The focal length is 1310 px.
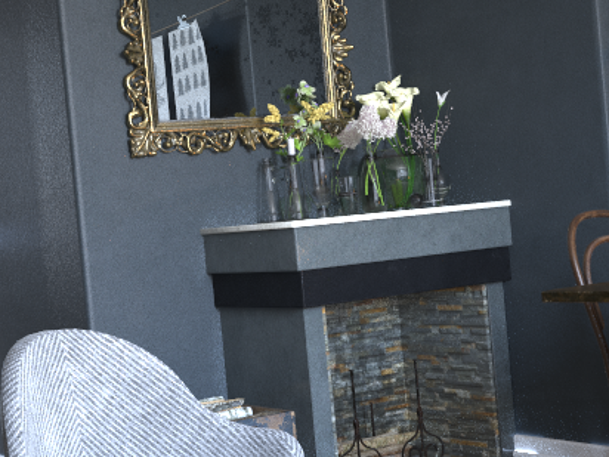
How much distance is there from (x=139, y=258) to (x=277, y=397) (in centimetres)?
72

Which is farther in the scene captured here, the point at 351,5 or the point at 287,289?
the point at 351,5

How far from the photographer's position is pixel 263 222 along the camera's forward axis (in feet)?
16.7

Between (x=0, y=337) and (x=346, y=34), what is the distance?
1908 millimetres

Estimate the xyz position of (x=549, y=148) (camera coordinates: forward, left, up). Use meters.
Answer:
(4.89, -0.87, 0.29)

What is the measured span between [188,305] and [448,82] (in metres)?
1.36

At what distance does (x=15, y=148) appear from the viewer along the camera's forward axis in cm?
511

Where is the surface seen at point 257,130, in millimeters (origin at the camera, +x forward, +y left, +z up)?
(5120, 183, 379)

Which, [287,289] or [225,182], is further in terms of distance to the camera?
[225,182]

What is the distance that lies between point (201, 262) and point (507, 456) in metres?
1.37

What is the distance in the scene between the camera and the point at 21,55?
197 inches

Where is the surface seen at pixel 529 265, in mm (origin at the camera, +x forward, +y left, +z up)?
(5016, -828, -139)

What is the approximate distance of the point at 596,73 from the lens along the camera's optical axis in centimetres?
469

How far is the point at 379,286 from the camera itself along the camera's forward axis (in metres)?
4.73

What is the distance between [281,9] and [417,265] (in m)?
1.18

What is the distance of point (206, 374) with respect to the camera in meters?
4.98

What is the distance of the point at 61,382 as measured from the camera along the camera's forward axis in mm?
2503

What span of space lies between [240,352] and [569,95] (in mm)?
1502

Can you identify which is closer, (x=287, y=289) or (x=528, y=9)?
(x=287, y=289)

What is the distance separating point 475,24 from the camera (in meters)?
5.15

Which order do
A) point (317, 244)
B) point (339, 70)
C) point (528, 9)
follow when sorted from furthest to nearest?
point (339, 70) → point (528, 9) → point (317, 244)

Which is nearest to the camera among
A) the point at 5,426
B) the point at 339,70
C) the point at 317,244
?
the point at 5,426

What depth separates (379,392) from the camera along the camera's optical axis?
213 inches
